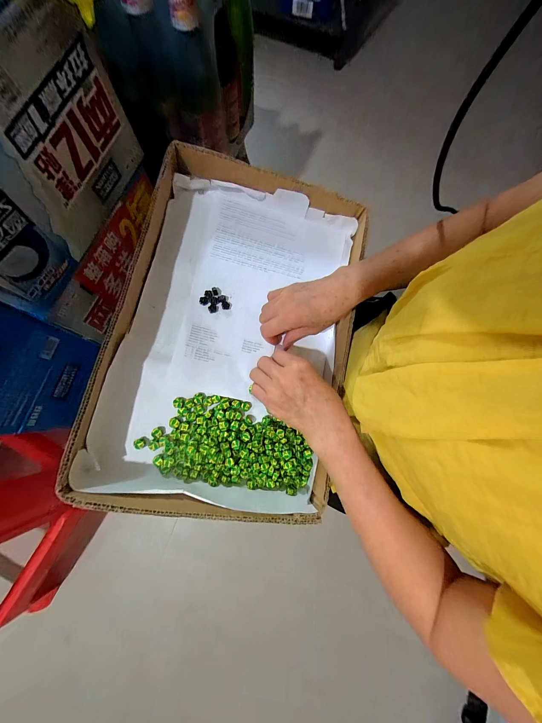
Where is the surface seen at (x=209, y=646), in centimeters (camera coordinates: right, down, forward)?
(-17.4, 80.3, 72.2)

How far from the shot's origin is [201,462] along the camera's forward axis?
12.51 inches

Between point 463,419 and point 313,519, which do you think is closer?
point 463,419

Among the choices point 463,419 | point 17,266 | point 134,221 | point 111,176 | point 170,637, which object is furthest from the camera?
point 170,637

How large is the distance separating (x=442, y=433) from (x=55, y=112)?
1.492 feet

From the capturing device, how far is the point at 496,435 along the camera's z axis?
0.454ft

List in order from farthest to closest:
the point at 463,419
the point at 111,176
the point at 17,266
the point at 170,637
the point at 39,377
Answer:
the point at 170,637 > the point at 39,377 > the point at 111,176 > the point at 17,266 > the point at 463,419

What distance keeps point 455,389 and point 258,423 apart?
234mm

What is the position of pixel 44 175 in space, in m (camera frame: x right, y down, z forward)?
(-0.241, -0.197, 0.271)

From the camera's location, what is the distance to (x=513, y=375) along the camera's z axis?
14.2cm

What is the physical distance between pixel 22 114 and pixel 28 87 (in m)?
0.03

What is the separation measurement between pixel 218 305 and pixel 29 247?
214mm

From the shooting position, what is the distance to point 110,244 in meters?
0.39

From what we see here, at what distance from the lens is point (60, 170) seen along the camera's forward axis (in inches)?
11.21

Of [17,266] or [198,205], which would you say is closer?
[17,266]

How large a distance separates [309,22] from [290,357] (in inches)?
66.60

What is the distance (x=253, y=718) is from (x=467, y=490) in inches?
39.39

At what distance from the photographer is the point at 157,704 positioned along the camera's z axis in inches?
25.03

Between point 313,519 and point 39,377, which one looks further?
point 39,377

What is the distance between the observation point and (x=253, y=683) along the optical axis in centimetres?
70.0

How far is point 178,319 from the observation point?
13.69 inches

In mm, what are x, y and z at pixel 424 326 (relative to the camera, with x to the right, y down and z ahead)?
(116, -26, 194)

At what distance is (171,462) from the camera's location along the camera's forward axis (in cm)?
30.8
